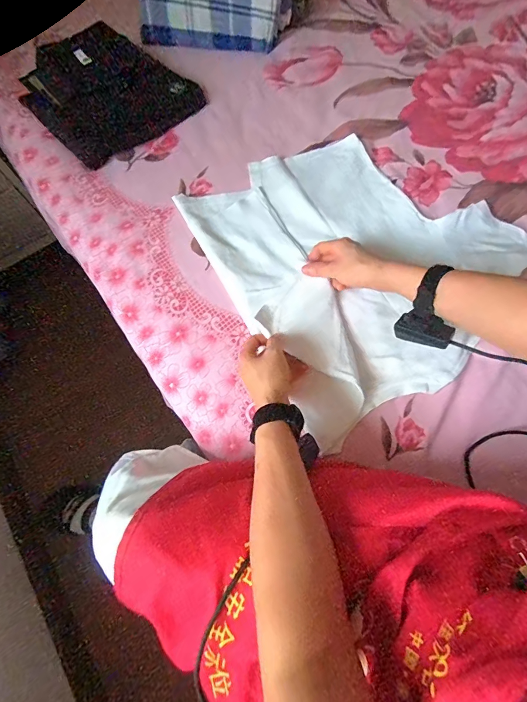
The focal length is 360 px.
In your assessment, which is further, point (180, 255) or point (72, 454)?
point (72, 454)

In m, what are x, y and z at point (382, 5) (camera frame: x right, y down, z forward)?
(0.275, -0.795, 0.830)

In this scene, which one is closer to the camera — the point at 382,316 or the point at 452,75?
the point at 382,316

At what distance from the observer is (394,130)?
2.351 ft

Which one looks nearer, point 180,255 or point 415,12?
point 180,255

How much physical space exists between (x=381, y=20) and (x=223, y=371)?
0.887 m

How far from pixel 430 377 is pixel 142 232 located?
0.537 meters

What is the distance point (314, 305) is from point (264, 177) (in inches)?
11.44

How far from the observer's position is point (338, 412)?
0.525m

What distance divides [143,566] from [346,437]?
11.68 inches

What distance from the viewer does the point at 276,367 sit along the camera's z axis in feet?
1.484

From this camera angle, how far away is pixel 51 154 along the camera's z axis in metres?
0.721

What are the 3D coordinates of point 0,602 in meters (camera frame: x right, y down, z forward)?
(-0.533, 0.511, 0.739)

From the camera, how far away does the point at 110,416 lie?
3.474ft

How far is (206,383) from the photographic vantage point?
552 millimetres

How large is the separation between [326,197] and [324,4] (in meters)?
0.541

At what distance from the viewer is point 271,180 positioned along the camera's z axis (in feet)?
2.199

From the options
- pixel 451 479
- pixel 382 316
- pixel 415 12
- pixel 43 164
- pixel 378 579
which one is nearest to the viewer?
pixel 378 579

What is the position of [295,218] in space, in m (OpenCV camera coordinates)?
(0.058, -0.237, 0.643)

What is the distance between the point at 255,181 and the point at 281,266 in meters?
0.202

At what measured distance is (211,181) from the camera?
68.4 centimetres

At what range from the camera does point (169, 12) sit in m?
0.769

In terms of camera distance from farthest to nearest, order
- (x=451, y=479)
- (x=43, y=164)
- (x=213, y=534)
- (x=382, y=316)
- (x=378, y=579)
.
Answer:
1. (x=43, y=164)
2. (x=382, y=316)
3. (x=451, y=479)
4. (x=213, y=534)
5. (x=378, y=579)
